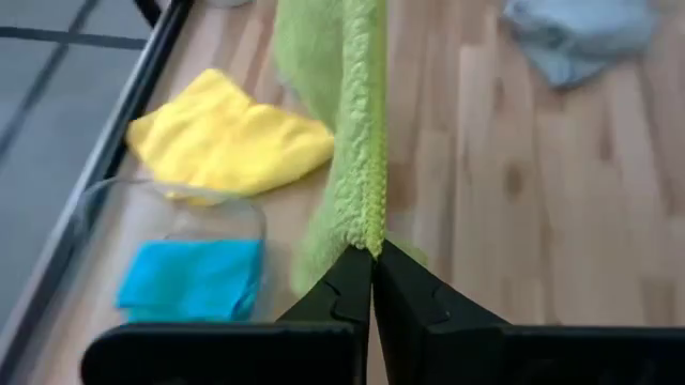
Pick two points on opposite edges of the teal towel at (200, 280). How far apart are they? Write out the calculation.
True size ~ 13.5 cm
Endpoints: (124, 280), (260, 280)
Size in the image = 260 - 124 = 136 px
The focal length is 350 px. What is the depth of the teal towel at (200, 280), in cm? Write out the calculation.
Distance = focal length * true size / size in the image = 350 * 13.5 / 136 = 34.7 cm
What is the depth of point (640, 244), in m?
0.363
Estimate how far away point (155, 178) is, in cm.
42.1
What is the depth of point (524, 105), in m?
0.432
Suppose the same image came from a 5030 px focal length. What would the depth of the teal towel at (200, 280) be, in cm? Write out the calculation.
Distance = focal length * true size / size in the image = 5030 * 13.5 / 136 = 499.3 cm
